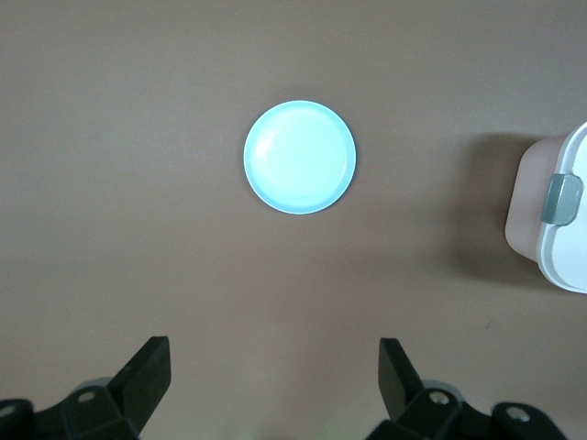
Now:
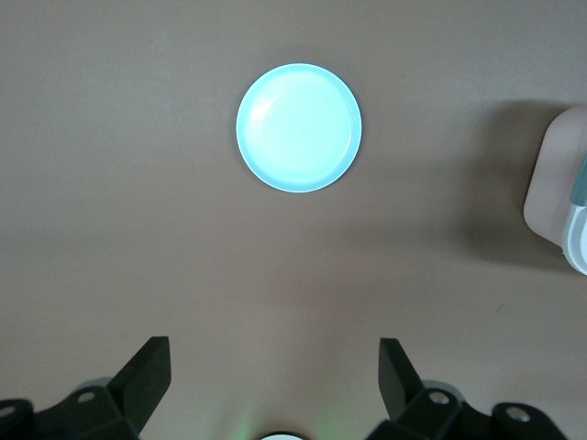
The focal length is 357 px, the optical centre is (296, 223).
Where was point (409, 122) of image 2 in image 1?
[398, 152]
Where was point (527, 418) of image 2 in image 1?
on the gripper
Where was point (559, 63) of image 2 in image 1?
[527, 102]
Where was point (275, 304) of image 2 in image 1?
[276, 320]
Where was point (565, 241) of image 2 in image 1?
[539, 256]
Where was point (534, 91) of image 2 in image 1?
[508, 125]
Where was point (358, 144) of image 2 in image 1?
[352, 171]
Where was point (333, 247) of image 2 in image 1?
[331, 266]
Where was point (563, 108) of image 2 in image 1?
[534, 140]
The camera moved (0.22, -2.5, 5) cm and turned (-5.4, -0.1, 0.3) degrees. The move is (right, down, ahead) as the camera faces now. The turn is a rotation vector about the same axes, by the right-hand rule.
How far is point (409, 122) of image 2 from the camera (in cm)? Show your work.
Same point in image 1: (398, 152)
Lens distortion: small
Without the rotation = (398, 152) rotated by (5.4, 0.1, -0.3) degrees = (401, 116)
Shift in x = 401 − 409 = -8 px, too small to triangulate
Depth ≈ 53.6 cm
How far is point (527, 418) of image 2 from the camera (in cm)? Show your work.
Same point in image 1: it moves with the camera, so can't triangulate
Depth ≈ 9.2 cm
